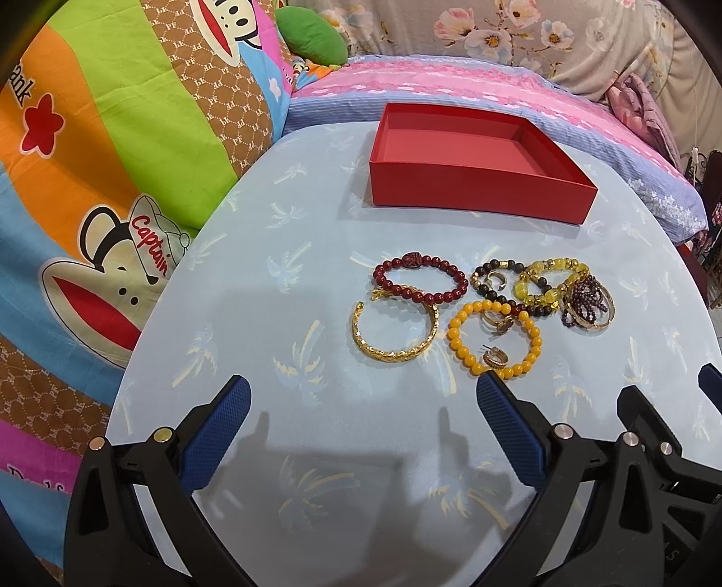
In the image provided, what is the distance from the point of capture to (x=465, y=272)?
0.21 metres

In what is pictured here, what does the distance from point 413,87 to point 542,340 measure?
600mm

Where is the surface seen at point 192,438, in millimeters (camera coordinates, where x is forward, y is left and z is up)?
(64, 51, -44)

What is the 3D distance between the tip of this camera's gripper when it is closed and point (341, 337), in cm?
5.6

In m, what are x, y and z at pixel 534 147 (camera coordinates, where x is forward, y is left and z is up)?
(0.326, -0.268, 0.225)

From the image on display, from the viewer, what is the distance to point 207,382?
0.553ft

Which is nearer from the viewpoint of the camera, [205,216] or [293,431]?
[293,431]

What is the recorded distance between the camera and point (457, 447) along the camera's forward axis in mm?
133

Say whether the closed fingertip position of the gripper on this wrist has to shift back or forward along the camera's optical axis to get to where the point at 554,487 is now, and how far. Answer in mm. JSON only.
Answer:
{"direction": "back", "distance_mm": 88}

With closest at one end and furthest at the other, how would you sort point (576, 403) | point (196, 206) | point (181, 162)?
point (576, 403), point (181, 162), point (196, 206)

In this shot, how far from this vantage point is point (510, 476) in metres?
0.12

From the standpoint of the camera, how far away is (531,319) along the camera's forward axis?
0.17 metres

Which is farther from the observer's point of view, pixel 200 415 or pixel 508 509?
pixel 508 509

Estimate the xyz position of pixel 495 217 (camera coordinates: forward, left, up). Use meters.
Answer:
(0.247, -0.134, 0.075)

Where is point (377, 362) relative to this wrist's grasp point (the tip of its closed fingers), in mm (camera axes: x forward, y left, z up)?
(42, -11, -9)

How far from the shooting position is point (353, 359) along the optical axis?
17.5 cm

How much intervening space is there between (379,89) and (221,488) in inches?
26.80

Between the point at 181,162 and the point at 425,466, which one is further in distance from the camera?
the point at 181,162

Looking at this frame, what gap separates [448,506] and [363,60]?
129.3 centimetres

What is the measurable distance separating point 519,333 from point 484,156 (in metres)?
0.28

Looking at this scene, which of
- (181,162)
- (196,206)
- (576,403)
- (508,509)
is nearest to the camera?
(508,509)

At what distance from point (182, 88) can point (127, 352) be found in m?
0.33

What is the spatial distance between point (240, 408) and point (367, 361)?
0.296 ft

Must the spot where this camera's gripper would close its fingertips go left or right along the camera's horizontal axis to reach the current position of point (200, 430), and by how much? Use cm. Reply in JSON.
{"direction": "left", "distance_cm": 5.0}

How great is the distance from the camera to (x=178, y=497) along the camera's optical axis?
1.60 inches

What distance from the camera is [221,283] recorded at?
0.737ft

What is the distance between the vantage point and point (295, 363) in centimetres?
17.6
